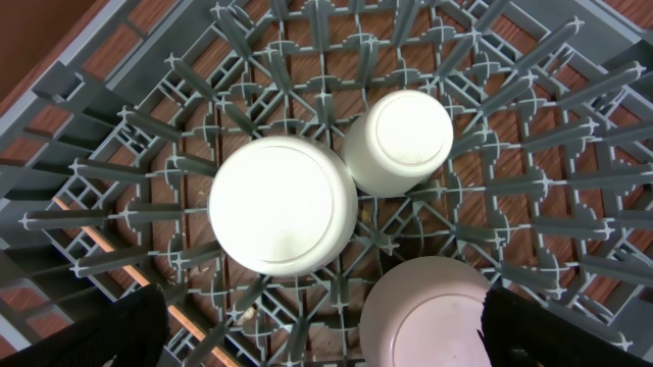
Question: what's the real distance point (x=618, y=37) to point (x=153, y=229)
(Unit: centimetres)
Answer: 45.4

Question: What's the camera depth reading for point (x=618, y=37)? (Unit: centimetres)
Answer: 27.6

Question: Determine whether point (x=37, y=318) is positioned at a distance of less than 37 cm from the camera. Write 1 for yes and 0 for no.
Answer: 1

